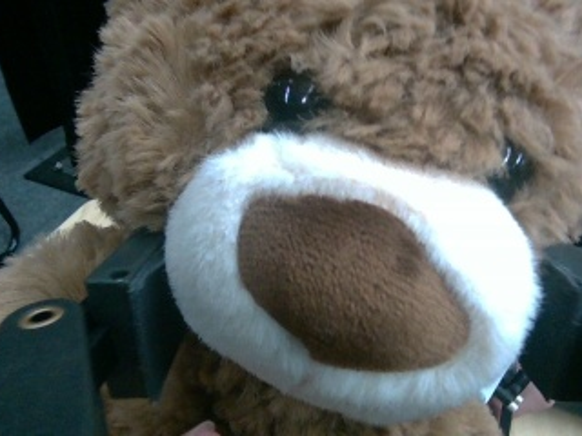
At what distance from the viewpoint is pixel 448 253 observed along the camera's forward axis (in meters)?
0.063

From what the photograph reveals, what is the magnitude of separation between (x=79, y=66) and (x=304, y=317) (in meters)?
1.314

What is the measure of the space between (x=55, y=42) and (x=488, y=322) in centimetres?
129.3

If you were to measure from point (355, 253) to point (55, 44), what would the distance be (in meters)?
1.287

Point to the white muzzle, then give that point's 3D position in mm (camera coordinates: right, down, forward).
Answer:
(351, 291), at (9, 11, 60)

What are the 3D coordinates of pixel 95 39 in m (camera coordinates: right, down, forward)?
(-0.557, -0.511, 1.134)

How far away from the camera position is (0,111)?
63.13 inches

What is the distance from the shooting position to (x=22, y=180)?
1333mm

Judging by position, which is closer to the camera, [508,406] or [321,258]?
[321,258]

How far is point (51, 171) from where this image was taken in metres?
1.375

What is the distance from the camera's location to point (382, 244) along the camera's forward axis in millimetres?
61

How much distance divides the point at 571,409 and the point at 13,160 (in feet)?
5.448

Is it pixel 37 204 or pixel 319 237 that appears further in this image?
pixel 37 204

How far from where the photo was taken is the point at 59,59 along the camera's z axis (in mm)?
1097

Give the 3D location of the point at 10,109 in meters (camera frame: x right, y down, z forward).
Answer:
(-1.140, -0.440, 1.620)

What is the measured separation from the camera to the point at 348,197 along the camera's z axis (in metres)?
0.074

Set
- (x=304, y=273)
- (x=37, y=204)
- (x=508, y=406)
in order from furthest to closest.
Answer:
1. (x=37, y=204)
2. (x=508, y=406)
3. (x=304, y=273)

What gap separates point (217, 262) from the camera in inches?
2.59
